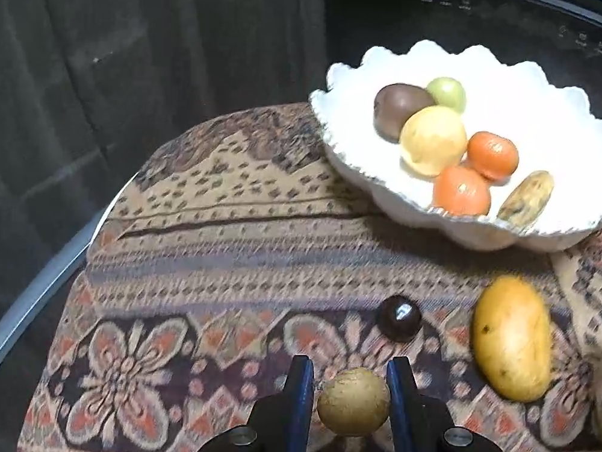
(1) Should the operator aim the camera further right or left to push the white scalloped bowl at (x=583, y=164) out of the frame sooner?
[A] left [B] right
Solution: A
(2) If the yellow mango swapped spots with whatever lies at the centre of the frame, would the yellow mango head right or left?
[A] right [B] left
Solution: B
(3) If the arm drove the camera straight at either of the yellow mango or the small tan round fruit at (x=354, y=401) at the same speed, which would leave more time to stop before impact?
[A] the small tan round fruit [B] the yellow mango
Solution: B
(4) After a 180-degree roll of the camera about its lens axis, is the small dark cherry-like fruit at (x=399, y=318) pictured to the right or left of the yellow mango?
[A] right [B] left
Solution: A
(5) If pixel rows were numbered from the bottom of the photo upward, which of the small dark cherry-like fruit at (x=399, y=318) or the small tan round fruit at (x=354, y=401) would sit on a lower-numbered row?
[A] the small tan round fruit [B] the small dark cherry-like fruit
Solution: A
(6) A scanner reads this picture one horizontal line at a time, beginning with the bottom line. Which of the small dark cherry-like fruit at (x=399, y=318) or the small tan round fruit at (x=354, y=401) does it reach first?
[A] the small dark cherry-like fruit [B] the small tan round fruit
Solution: B
